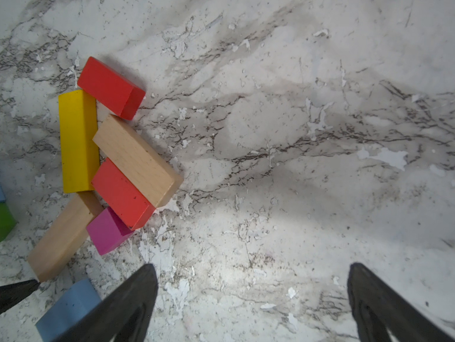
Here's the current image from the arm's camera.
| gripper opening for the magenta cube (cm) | 3.3 |
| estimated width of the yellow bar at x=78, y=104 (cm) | 3.3 |
